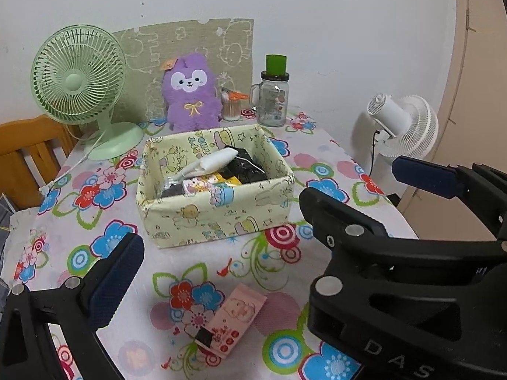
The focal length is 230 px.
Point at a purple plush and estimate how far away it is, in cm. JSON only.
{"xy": [192, 93], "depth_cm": 52.1}
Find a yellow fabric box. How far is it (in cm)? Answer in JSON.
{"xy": [223, 218], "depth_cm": 28.3}
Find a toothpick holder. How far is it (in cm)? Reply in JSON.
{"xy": [232, 104], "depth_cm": 59.8}
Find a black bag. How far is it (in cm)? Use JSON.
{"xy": [247, 165], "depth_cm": 34.5}
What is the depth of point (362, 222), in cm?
7.3
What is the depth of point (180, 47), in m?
0.544
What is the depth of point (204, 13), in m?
0.500
